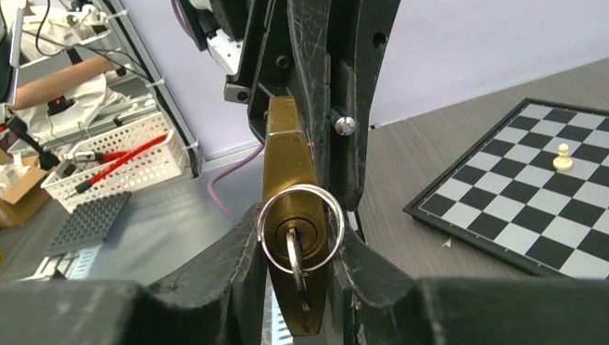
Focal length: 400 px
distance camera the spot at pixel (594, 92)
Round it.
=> 65 centimetres
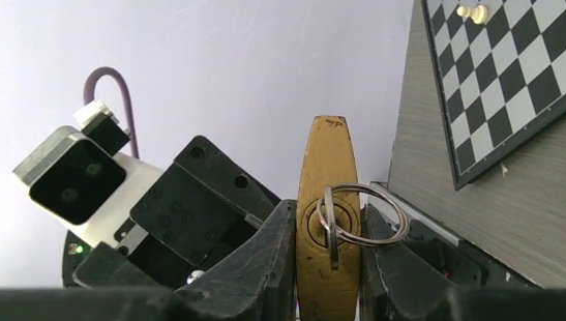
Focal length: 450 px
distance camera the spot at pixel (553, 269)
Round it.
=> 39 centimetres
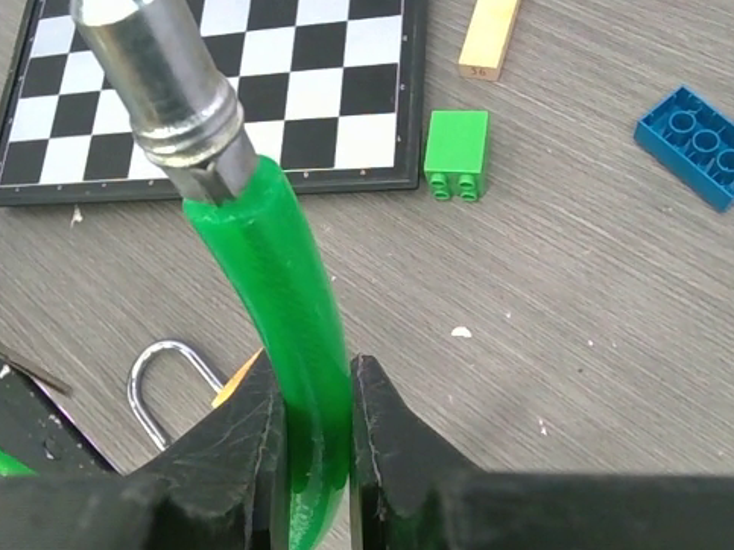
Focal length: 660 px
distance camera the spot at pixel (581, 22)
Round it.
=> 41 centimetres
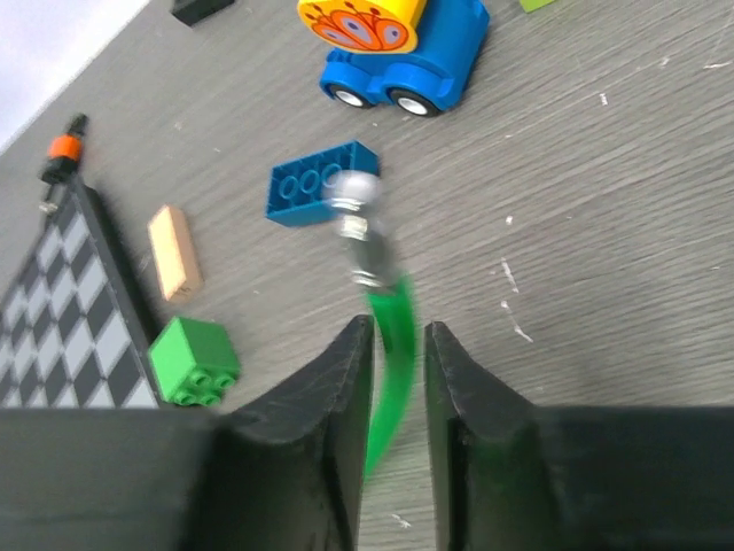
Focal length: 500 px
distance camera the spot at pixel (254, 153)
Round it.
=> 35 centimetres
